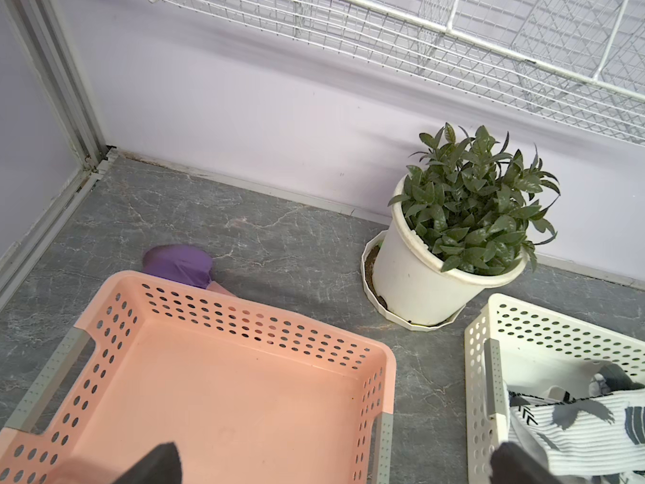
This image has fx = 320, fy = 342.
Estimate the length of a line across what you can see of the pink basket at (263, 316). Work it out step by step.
True size: about 30.7 cm
Opposite edges: (12, 413), (391, 433)
Size in the image = sqrt((391 - 12)^2 + (433 - 413)^2) = 380 px
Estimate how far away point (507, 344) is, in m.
0.474
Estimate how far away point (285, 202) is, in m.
0.531
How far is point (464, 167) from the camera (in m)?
0.381
